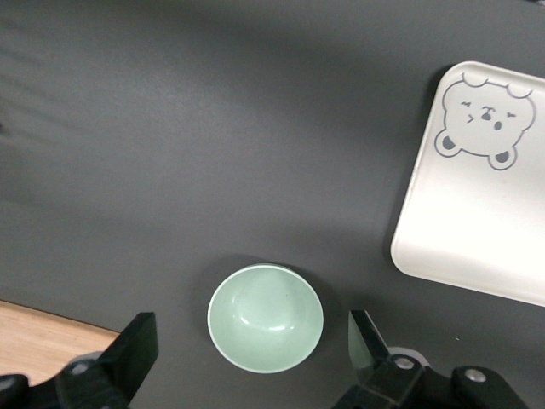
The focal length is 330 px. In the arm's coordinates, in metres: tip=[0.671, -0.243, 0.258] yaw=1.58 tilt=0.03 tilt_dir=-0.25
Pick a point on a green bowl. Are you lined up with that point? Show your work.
Green bowl: at (265, 318)
Spot straight below the gripper: (268, 232)
Gap right in the picture ≈ -0.006 m
Gap up in the picture ≈ -0.110 m
Picture right, in the arm's axes = (cos(yaw), sin(yaw)) = (cos(1.58), sin(1.58)) = (-0.009, 1.000)
Picture up, in the arm's axes = (-sin(yaw), cos(yaw)) = (-1.000, -0.009)
Move = gap right · picture right + gap up · picture up = -0.006 · (-0.009, 1.000) + (-0.110) · (-1.000, -0.009) = (0.110, -0.005) m
New position = tip + move = (0.671, -0.243) + (0.110, -0.005) = (0.781, -0.248) m
Distance to move = √(0.110² + (-0.005)²) = 0.110 m
Lined up (within 0.02 m)? 0.110 ≥ 0.02, so no
